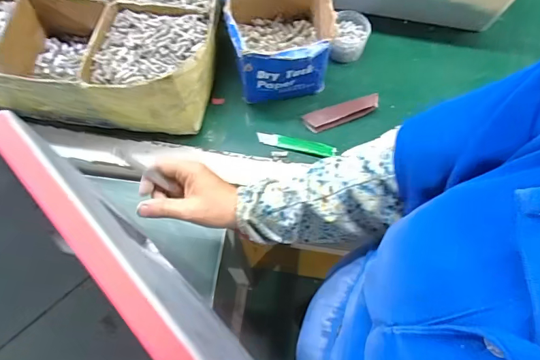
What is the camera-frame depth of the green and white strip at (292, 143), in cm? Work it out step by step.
Edge pixels: (256, 136), (336, 153)
Actual size parallel to the image plane: about 12.1 cm
Size in the image = sqrt((336 - 256)^2 + (153 - 136)^2) = 82 px
Focal length: about 400 px
Depth = focal length * actual size / size in the image = 400 * 12.1 / 82 = 59.0 cm
